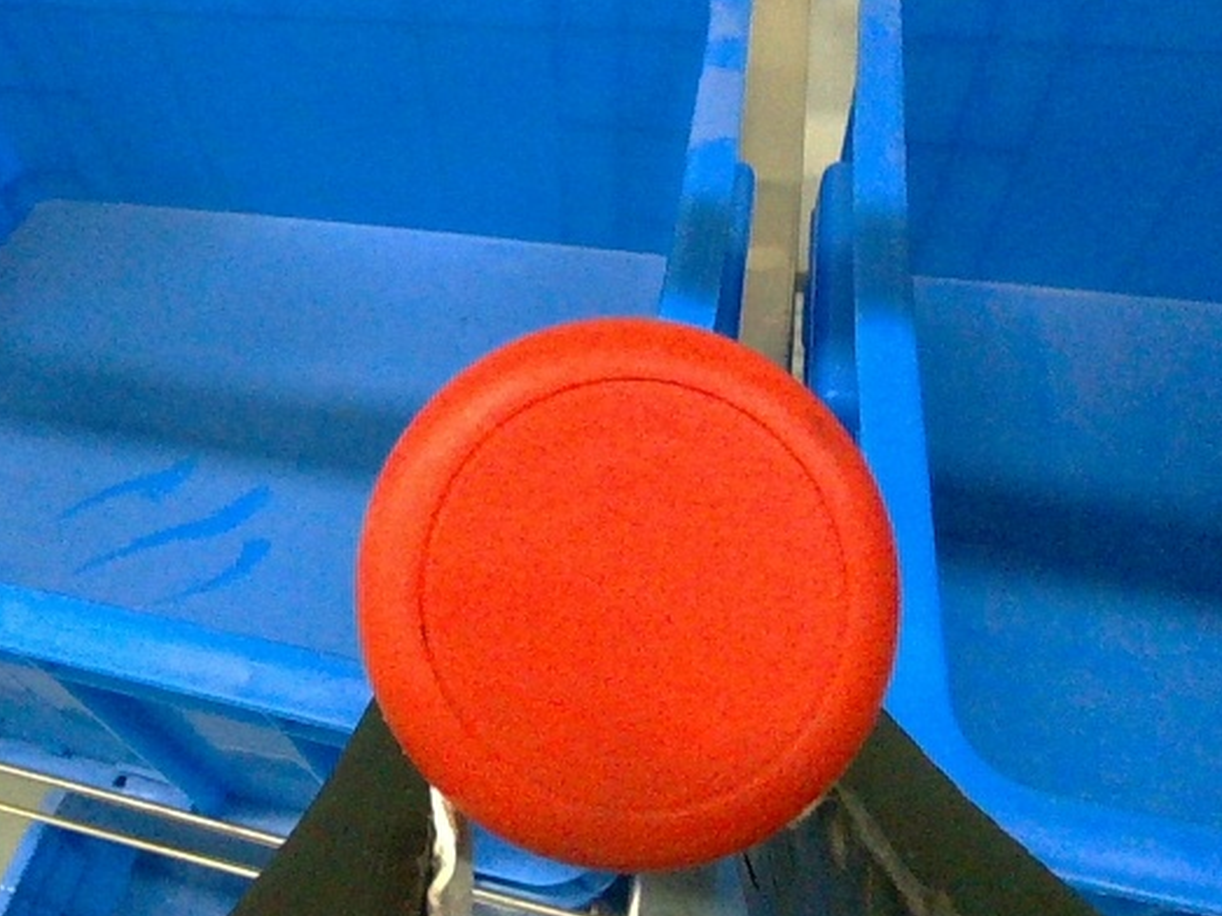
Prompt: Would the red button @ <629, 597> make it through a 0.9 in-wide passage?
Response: No

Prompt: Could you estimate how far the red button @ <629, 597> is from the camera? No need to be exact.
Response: Maybe 6 cm.

